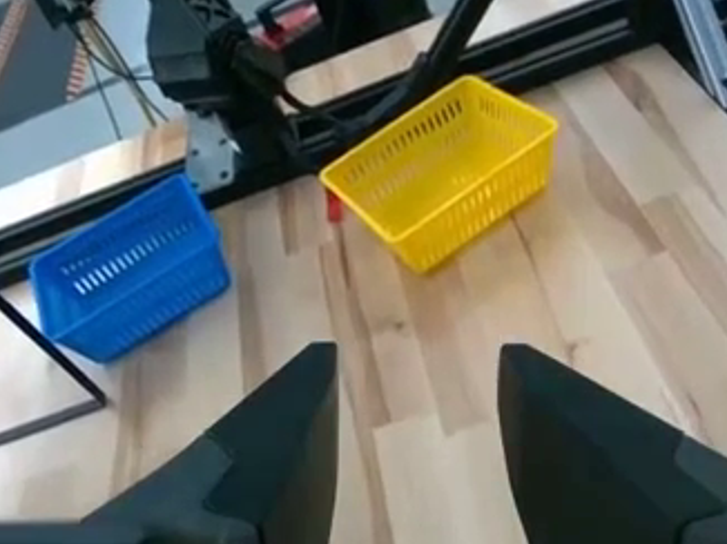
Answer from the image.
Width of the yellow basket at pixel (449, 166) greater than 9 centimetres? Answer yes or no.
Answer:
yes
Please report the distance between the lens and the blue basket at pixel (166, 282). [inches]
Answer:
Close to 21.9 inches.
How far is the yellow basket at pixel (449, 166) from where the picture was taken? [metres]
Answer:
It's 0.603 metres away.
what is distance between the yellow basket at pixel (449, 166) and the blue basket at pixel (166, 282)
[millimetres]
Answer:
About 248 millimetres, straight-line.
